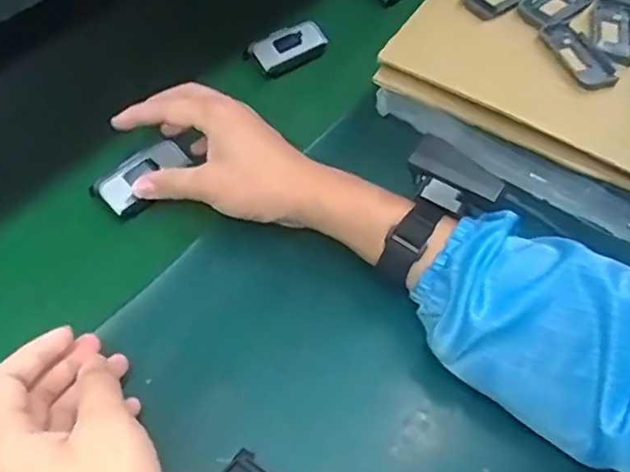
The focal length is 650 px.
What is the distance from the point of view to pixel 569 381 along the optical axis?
398 millimetres

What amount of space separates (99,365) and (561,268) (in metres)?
0.279

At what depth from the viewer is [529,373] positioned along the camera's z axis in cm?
40.8

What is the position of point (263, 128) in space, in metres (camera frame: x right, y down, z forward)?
(-0.038, -0.080, 0.481)

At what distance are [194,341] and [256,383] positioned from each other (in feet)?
0.173

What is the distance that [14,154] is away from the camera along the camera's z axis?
0.716 meters

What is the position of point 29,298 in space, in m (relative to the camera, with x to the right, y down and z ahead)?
(-0.240, 0.053, 0.552)

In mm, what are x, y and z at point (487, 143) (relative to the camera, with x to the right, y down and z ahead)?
(146, -78, 552)

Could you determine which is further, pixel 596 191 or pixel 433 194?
pixel 596 191

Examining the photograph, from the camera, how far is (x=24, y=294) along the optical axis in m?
0.553

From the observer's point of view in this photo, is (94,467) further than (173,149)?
No

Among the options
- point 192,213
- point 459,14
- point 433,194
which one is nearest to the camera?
point 433,194

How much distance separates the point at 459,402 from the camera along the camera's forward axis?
44.9 cm

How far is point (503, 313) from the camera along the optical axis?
401 mm

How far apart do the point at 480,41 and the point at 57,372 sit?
39.6cm

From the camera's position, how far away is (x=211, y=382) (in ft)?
1.476

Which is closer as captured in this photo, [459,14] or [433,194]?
[433,194]

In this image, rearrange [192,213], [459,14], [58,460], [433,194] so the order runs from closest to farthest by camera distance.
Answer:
[58,460], [433,194], [192,213], [459,14]

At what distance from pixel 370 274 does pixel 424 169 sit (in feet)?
0.280

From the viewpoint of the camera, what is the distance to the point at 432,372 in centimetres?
45.7

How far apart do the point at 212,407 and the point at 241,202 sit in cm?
14.4

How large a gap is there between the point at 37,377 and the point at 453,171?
0.940 feet

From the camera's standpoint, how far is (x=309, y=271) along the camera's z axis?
47.9 centimetres
